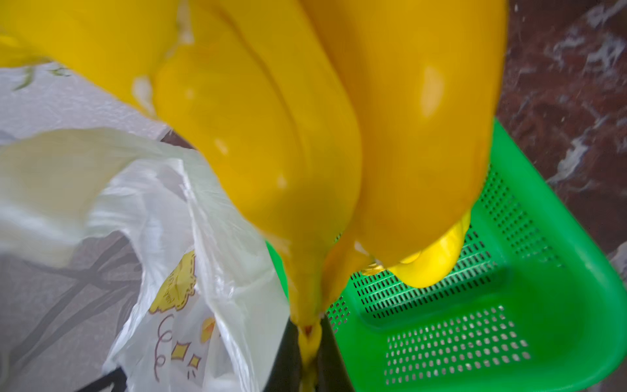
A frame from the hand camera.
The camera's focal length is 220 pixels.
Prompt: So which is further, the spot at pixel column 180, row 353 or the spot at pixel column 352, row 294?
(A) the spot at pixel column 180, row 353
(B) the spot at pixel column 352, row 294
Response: (B)

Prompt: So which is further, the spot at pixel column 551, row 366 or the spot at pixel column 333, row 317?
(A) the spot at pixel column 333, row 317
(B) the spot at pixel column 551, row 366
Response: (A)

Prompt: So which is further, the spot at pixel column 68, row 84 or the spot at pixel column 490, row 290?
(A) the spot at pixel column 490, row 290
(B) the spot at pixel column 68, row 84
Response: (B)

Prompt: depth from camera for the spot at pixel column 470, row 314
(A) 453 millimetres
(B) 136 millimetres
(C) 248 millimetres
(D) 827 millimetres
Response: (C)

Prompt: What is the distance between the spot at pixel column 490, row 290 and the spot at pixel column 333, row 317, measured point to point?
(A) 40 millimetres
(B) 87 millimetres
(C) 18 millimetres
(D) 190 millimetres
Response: (D)

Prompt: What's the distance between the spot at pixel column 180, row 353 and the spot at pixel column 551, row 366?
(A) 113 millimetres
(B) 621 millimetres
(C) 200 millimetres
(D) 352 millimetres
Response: (D)

